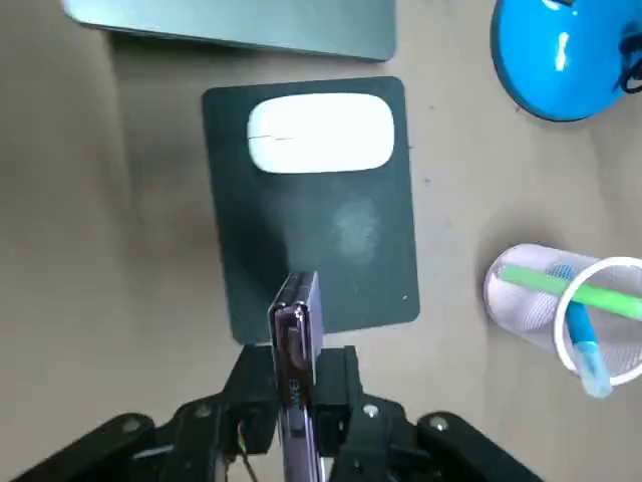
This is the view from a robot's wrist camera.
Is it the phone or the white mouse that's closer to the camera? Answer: the phone
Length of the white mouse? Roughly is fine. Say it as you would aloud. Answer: eleven centimetres
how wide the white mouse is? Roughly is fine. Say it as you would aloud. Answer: six centimetres
